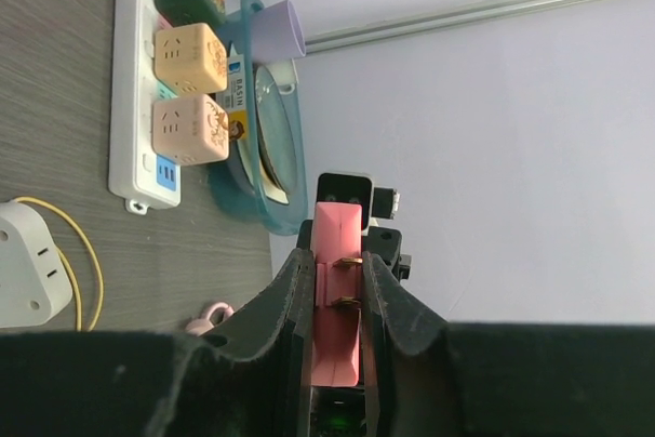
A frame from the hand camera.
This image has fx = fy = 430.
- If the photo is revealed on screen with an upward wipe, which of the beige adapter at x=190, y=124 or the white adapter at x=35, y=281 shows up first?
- The white adapter.
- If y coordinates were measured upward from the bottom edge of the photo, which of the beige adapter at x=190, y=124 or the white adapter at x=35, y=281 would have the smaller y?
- The white adapter.
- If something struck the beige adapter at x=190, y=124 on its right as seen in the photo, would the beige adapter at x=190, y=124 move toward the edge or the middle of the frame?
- The edge.
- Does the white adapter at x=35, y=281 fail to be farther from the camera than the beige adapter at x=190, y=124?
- Yes.
